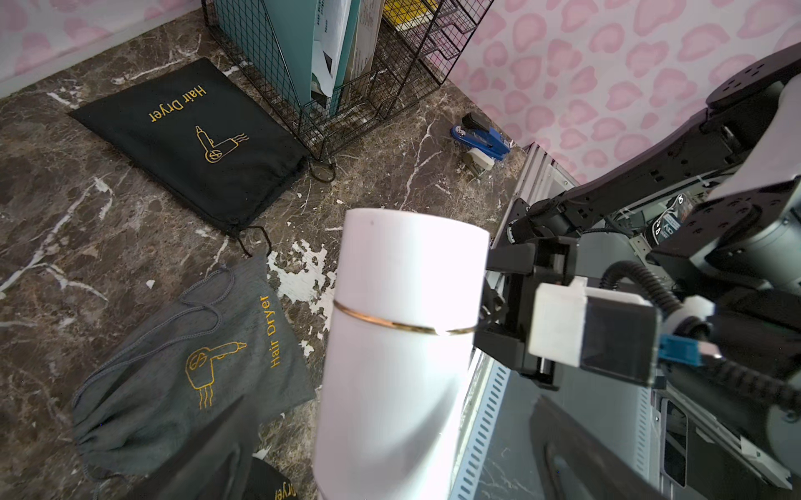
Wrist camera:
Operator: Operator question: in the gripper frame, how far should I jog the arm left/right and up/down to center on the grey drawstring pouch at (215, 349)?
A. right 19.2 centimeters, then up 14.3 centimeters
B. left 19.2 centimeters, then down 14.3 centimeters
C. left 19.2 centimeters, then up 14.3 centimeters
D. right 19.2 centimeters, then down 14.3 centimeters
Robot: B. left 19.2 centimeters, then down 14.3 centimeters
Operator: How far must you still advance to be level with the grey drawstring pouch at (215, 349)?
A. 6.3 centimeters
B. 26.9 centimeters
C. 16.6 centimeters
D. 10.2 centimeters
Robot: C. 16.6 centimeters
